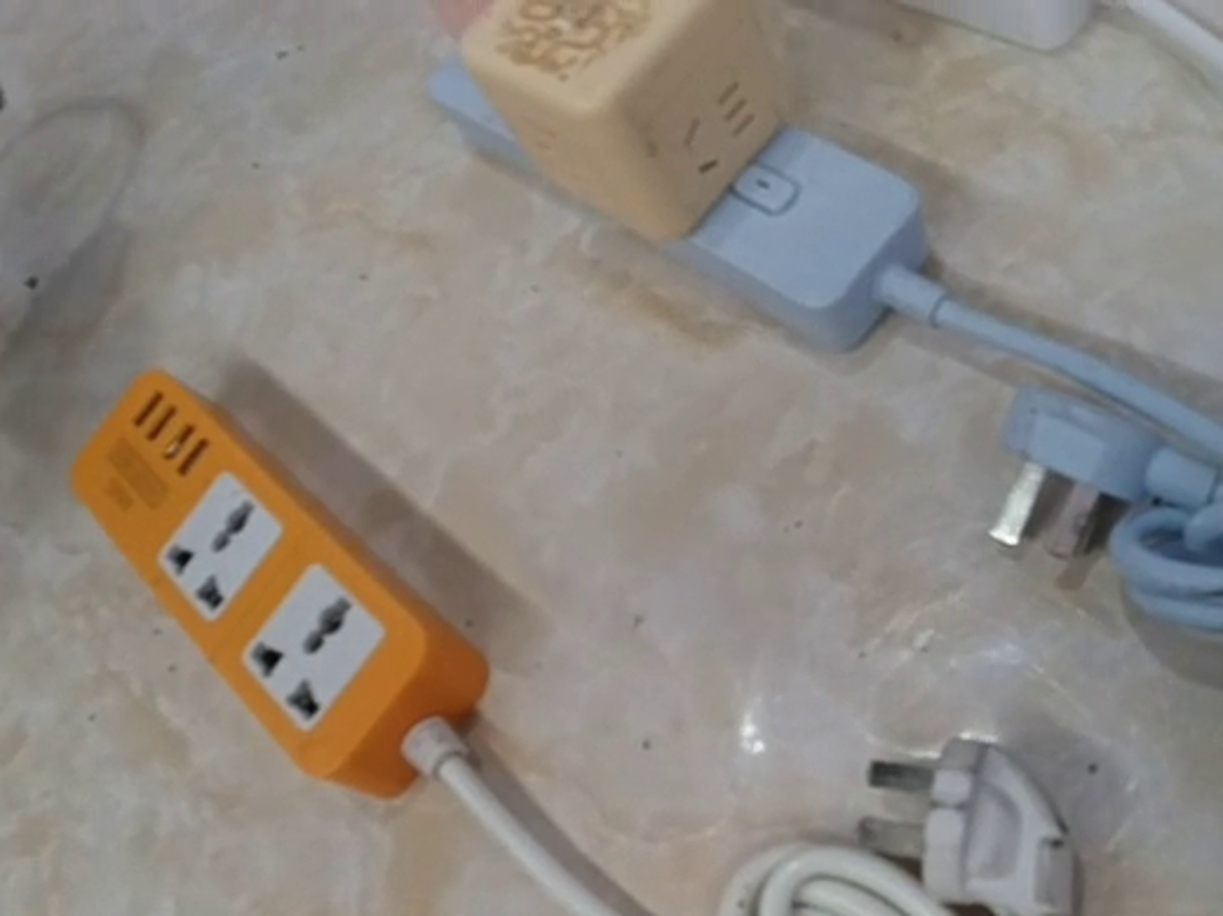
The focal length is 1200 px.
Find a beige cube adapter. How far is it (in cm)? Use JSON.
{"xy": [642, 104], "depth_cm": 26.7}
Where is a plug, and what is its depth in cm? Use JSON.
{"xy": [991, 839], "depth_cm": 23.5}
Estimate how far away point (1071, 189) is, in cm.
30.9
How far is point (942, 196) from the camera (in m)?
0.322
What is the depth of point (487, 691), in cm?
31.6
